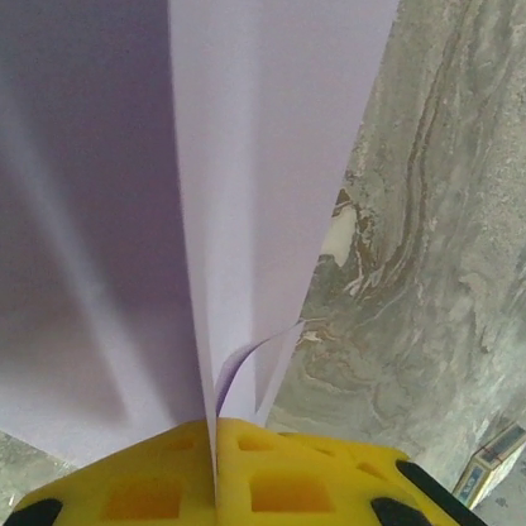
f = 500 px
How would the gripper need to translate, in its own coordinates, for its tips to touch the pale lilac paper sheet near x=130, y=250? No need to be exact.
Left by 0.02m, up by 0.03m, forward by 0.02m
